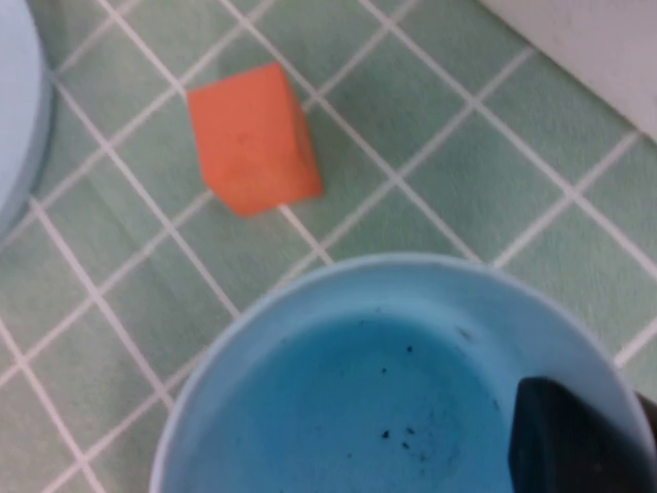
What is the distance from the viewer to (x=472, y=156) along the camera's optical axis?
0.247 m

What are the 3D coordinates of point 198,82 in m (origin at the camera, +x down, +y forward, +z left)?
(-0.079, 0.287, 0.056)

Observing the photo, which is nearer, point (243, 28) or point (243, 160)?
point (243, 160)

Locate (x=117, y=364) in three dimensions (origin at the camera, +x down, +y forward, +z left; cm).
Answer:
(4.7, 26.4, 8.6)

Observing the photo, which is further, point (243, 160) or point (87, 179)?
point (87, 179)

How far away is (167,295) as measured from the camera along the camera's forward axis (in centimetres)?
26.8

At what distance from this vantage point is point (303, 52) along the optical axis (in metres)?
0.285

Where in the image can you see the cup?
(339,411)

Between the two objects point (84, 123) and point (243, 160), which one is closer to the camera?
point (243, 160)

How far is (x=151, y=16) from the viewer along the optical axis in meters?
0.309

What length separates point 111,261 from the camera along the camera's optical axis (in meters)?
0.278

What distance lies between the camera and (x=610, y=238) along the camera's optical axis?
0.227 meters

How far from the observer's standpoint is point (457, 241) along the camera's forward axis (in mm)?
239

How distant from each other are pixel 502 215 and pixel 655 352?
0.231 ft

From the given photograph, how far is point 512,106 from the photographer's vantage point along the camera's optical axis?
24.8 cm

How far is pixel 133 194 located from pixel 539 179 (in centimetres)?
17.5

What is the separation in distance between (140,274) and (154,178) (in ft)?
0.149

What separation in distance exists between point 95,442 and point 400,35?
0.706 feet
